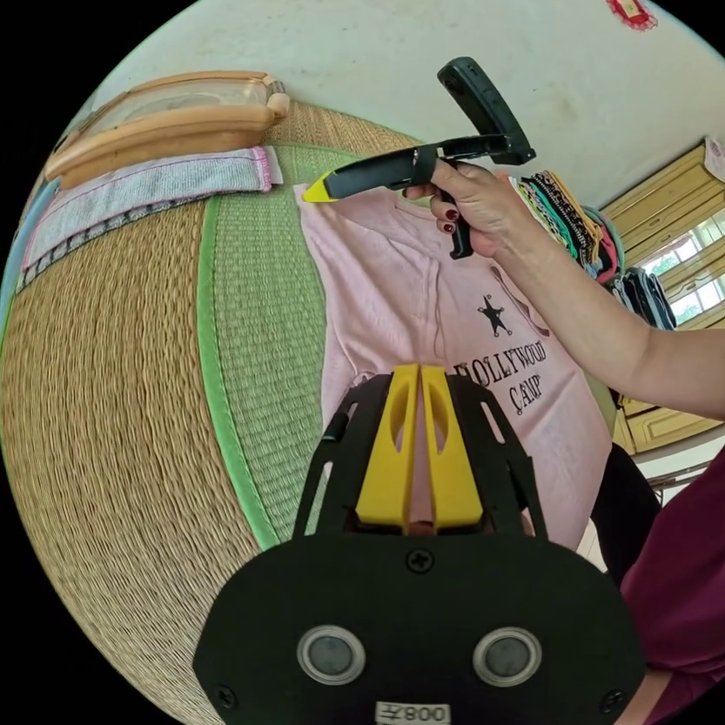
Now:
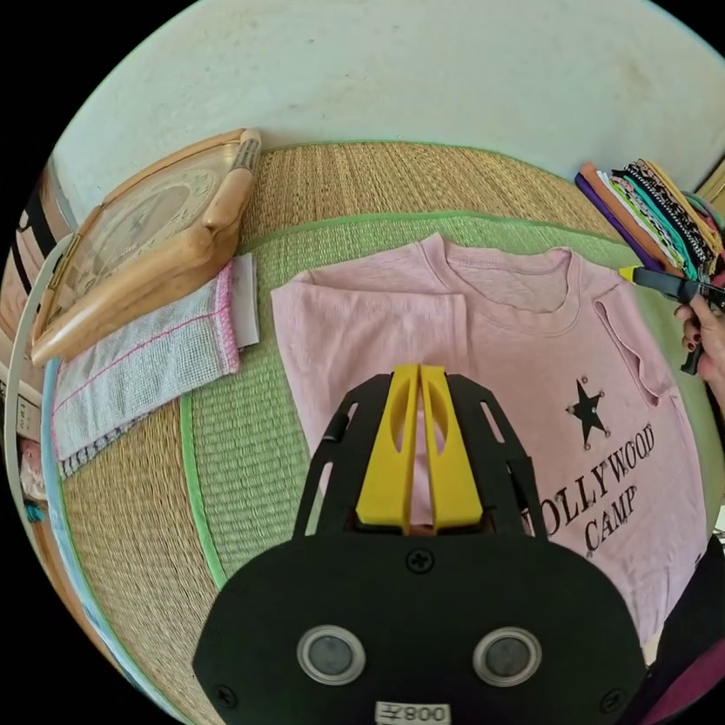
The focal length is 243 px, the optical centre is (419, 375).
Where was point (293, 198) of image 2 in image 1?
[296, 129]
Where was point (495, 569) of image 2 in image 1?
on the gripper
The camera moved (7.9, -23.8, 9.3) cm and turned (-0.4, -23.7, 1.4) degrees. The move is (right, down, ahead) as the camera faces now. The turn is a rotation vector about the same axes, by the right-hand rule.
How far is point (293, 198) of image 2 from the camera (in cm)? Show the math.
In image 1: (296, 129)
Lens distortion: too large to triangulate
Depth by eye ≈ 30.8 cm
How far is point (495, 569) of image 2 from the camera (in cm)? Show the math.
In image 1: it moves with the camera, so can't triangulate
Depth by eye ≈ 4.4 cm
